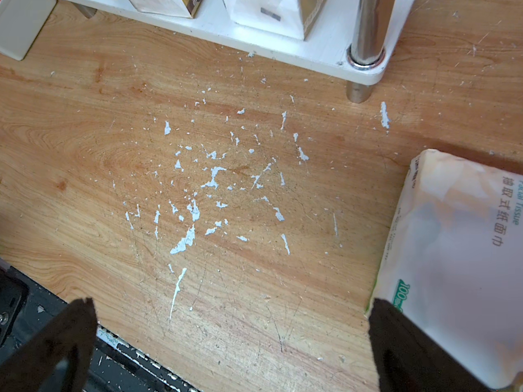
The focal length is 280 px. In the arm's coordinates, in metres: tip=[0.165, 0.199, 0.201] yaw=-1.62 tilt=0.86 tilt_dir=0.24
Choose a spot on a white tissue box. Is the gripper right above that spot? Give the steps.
White tissue box: pixel (479, 241)
Spot straight below the gripper: (298, 285)
Offset right in the picture: about 0.129 m
Offset up in the picture: about 0.031 m
Picture right, in the arm's axes = (cos(yaw), sin(yaw)) = (cos(-1.62), sin(-1.62)) = (-0.049, -0.999)
Picture up, in the arm's axes = (-sin(yaw), cos(yaw)) = (0.999, -0.049)
Move = offset right * picture right + offset up * picture up = 0.129 * (-0.049, -0.999) + 0.031 * (0.999, -0.049) = (0.025, -0.130) m
New position = tip + move = (0.165, 0.199) + (0.025, -0.130) = (0.190, 0.069) m
Length of the move = sqrt(0.025^2 + (-0.130)^2) = 0.132 m
Lined up (within 0.02 m)? 0.132 >= 0.02, so no
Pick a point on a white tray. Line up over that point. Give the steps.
White tray: pixel (316, 54)
Spot straight below the gripper: (298, 285)
Offset right in the picture: about 0.037 m
Offset up in the picture: about 0.189 m
Picture right, in the arm's axes = (cos(yaw), sin(yaw)) = (cos(-1.62), sin(-1.62)) = (-0.049, -0.999)
Picture up, in the arm's axes = (-sin(yaw), cos(yaw)) = (0.999, -0.049)
Move = offset right * picture right + offset up * picture up = 0.037 * (-0.049, -0.999) + 0.189 * (0.999, -0.049) = (0.187, -0.046) m
New position = tip + move = (0.165, 0.199) + (0.187, -0.046) = (0.352, 0.153) m
Length of the move = sqrt(0.187^2 + (-0.046)^2) = 0.193 m
Lined up to begin with (within 0.02 m)? 0.193 >= 0.02, so no
